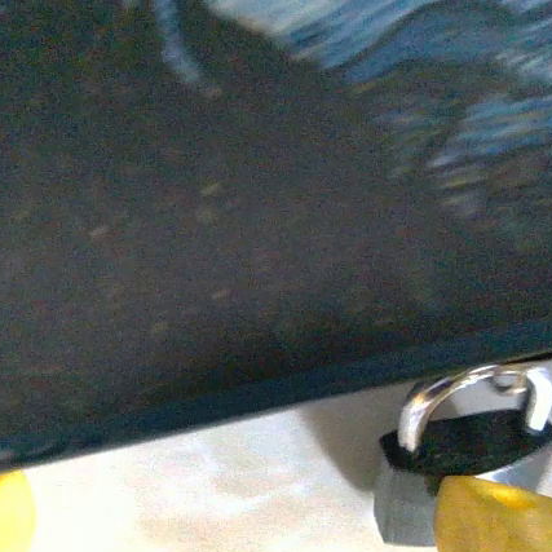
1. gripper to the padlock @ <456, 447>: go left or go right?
right
